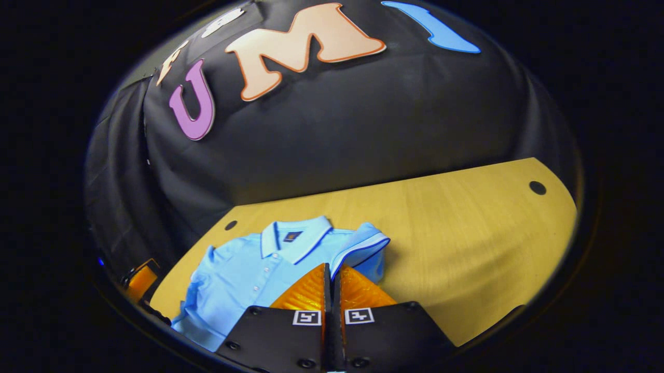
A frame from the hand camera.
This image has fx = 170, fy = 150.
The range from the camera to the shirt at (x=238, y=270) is 26.8 cm.
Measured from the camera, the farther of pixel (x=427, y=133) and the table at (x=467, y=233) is pixel (x=427, y=133).
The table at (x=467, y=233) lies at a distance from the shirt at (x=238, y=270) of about 42.8 cm.
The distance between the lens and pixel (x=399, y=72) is 24.7 cm.
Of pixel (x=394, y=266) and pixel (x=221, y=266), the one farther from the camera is pixel (x=221, y=266).
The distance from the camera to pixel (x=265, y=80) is 29.3 cm.
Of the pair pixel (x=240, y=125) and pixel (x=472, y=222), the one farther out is pixel (x=240, y=125).
